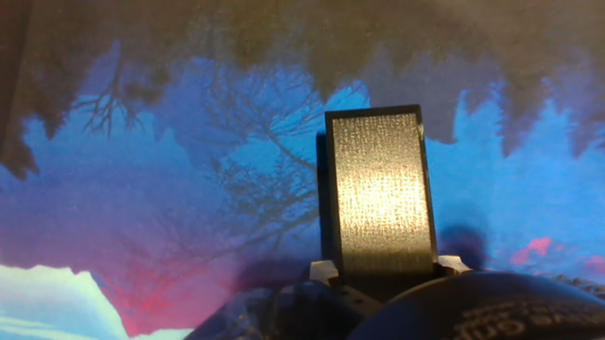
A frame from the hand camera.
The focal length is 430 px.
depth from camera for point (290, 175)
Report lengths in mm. 242 mm from the camera.
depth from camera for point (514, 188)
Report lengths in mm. 240 mm from the camera.
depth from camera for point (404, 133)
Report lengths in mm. 187 mm from the camera.
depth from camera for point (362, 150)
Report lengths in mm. 186 mm from the camera.
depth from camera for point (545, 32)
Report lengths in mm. 244 mm from the camera.
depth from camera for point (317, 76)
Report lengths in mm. 245 mm from the camera.
